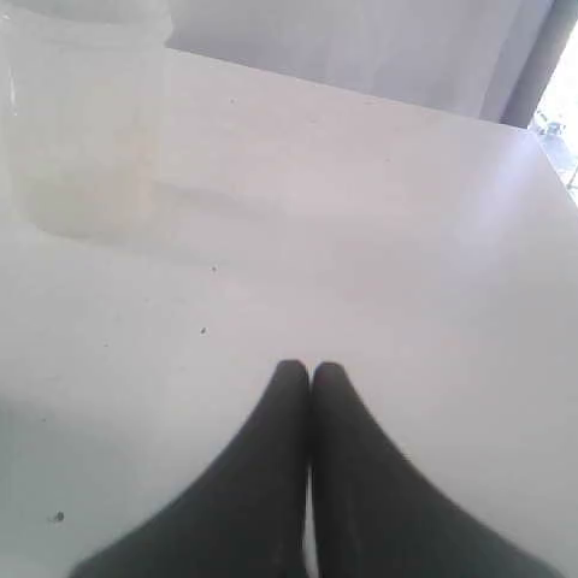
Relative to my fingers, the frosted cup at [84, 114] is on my left.
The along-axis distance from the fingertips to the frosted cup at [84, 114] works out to 23.7 cm.
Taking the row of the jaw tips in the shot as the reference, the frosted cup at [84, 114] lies above it.
